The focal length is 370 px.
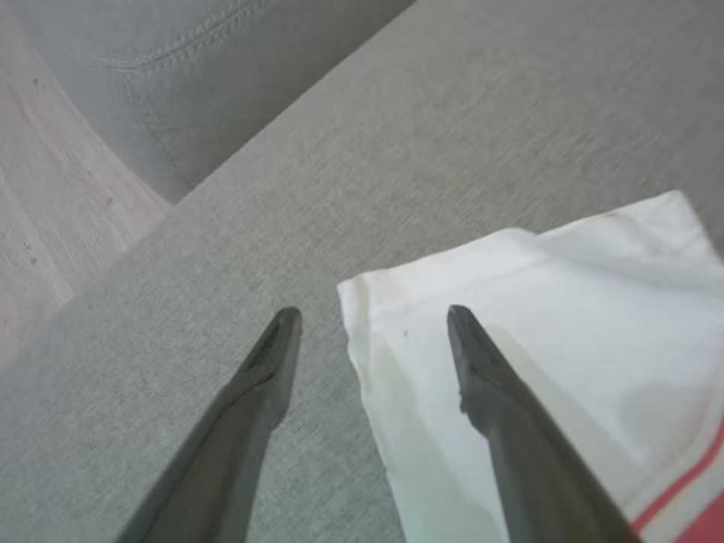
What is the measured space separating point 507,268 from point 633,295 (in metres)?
0.040

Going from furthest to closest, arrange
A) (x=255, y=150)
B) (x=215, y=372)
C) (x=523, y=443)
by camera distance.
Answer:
(x=255, y=150) → (x=215, y=372) → (x=523, y=443)

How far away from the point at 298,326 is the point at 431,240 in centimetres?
6.9

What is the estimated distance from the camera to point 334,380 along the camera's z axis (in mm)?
135

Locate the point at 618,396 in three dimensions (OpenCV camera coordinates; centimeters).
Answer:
(7.7, 3.7, 10.5)

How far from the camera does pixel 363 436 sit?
0.417ft

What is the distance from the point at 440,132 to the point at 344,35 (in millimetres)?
184

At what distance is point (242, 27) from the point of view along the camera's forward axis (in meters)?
0.256

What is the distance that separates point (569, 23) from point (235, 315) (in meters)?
0.196

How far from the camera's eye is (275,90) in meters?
0.287

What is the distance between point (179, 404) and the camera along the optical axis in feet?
0.477

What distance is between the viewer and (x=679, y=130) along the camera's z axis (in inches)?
5.45

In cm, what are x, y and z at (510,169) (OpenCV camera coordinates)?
(5.9, -4.1, 14.7)

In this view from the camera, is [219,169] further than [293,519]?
Yes

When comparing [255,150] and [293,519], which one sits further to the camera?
[255,150]

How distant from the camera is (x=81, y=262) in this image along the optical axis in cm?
60.5

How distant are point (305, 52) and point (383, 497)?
0.967 ft

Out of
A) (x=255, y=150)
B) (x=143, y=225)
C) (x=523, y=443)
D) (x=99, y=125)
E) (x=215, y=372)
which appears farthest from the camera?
(x=143, y=225)

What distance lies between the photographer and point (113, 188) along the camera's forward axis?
633 millimetres

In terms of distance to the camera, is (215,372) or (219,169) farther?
(219,169)

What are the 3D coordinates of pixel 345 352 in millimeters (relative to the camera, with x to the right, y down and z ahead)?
(-6, 30, 137)

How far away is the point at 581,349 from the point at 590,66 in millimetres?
123

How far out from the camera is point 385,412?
0.126 meters
